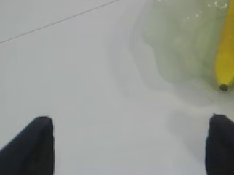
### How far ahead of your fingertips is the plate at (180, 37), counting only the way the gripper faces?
Approx. 0.387 m.

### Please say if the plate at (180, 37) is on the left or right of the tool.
Right.

